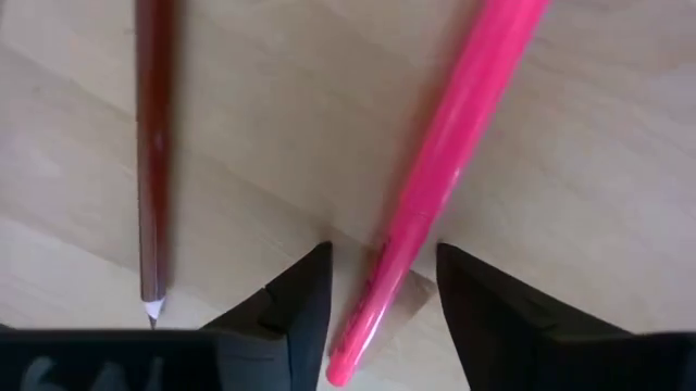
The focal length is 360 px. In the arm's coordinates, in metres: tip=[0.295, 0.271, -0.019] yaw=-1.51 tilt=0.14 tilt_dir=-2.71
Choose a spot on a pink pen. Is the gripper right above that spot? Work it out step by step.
Pink pen: pixel (436, 186)
Going straight down, the gripper lands at: (385, 256)
Offset right in the image ~ 0.009 m
Offset up in the image ~ 0.030 m
Image right, in the arm's axes = (cos(yaw), sin(yaw)) = (cos(-1.51), sin(-1.51)) = (0.061, -0.998)
Image up, in the arm's axes = (-sin(yaw), cos(yaw)) = (0.998, 0.061)
Move = offset right * image right + offset up * image up = 0.009 * (0.061, -0.998) + 0.030 * (0.998, 0.061) = (0.030, -0.007) m
Target = tip + move = (0.295, 0.271) + (0.030, -0.007) = (0.325, 0.264) m
Length of the move = sqrt(0.030**2 + (-0.007)**2) = 0.031 m
Lined up (within 0.02 m)? 0.031 >= 0.02, so no
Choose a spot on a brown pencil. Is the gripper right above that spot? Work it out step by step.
Brown pencil: pixel (154, 141)
Going straight down, the gripper lands at: (385, 256)
Offset right in the image ~ -0.061 m
Offset up in the image ~ 0.037 m
Image right, in the arm's axes = (cos(yaw), sin(yaw)) = (cos(-1.51), sin(-1.51)) = (0.061, -0.998)
Image up, in the arm's axes = (-sin(yaw), cos(yaw)) = (0.998, 0.061)
Move = offset right * image right + offset up * image up = -0.061 * (0.061, -0.998) + 0.037 * (0.998, 0.061) = (0.033, 0.063) m
Target = tip + move = (0.295, 0.271) + (0.033, 0.063) = (0.328, 0.334) m
Length of the move = sqrt(0.033**2 + 0.063**2) = 0.071 m
Lined up (within 0.02 m)? 0.071 >= 0.02, so no
